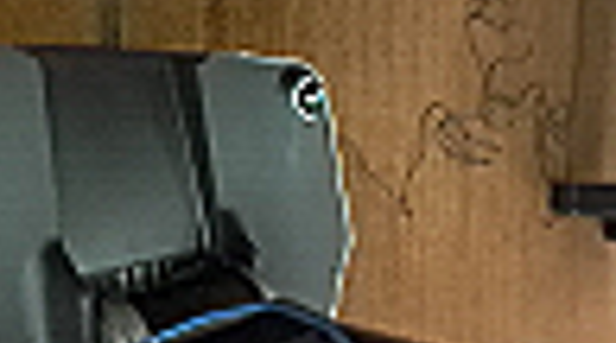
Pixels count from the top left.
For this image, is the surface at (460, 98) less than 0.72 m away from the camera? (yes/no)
No.
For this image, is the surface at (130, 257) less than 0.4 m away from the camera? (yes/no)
No.
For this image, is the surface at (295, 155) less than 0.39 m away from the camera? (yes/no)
No.
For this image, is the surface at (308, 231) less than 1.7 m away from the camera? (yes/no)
Yes.
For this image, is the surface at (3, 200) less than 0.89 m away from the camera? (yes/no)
Yes.
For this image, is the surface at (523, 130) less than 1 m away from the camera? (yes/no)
No.
